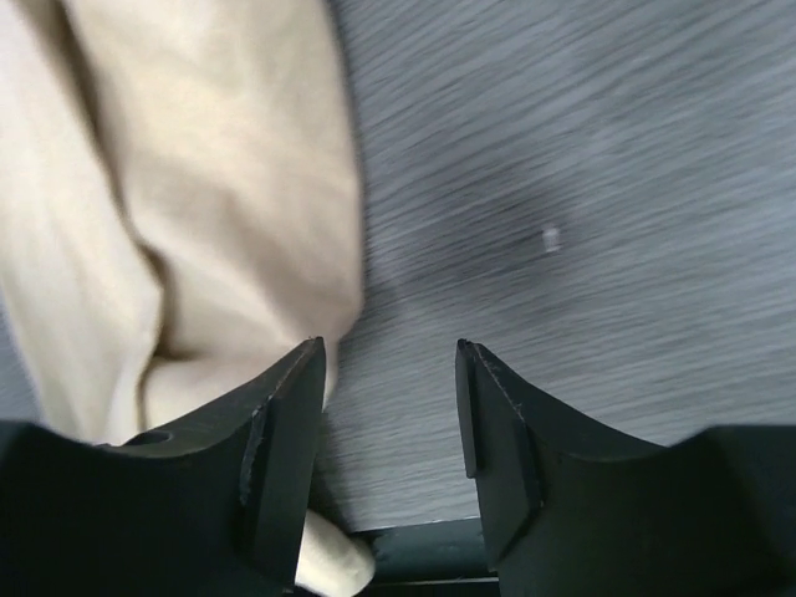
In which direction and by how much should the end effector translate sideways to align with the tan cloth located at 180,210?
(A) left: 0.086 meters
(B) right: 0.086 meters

(A) left: 0.086 meters

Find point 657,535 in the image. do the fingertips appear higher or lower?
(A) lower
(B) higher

(B) higher

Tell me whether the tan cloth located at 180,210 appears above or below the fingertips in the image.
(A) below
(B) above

(B) above

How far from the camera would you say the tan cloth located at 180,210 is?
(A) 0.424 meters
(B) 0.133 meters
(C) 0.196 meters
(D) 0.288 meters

(C) 0.196 meters

